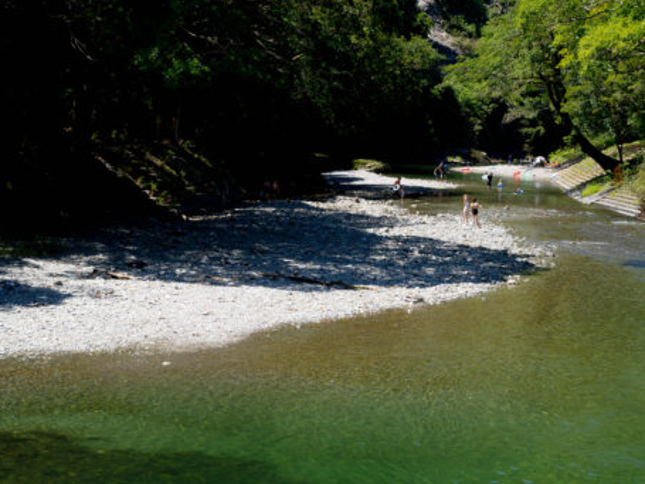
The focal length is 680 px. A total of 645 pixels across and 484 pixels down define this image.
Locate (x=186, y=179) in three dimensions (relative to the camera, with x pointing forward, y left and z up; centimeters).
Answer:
(4047, 801, 366)

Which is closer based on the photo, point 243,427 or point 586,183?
point 243,427

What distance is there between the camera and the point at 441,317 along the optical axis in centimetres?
1825

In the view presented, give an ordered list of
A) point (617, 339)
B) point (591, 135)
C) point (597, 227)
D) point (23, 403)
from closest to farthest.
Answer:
point (23, 403) < point (617, 339) < point (597, 227) < point (591, 135)

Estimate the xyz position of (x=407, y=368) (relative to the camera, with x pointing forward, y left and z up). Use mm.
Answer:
(14217, -1787, -2650)

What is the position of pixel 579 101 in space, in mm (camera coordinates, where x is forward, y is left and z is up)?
(52333, -19689, 10749)

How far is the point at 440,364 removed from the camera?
47.6 ft

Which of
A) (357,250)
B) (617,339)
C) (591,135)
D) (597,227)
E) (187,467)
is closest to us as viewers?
(187,467)

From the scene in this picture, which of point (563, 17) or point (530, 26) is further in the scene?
point (530, 26)

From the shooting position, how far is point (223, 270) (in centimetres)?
2180

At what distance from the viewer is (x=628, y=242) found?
31371 millimetres

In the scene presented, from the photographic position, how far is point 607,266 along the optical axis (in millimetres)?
25769

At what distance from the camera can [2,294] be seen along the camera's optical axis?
17145 mm

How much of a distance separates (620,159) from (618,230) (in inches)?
902

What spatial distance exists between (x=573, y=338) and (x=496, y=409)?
5440 millimetres

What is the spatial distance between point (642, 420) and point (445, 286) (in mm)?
10343

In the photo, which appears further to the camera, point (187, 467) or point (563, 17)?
point (563, 17)

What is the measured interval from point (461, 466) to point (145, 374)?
658cm

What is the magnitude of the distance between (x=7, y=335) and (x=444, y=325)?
1028 cm

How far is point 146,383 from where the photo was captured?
12.9m

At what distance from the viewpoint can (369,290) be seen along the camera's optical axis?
2060 centimetres

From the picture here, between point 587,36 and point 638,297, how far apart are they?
1111 centimetres

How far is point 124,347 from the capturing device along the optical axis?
1478 centimetres
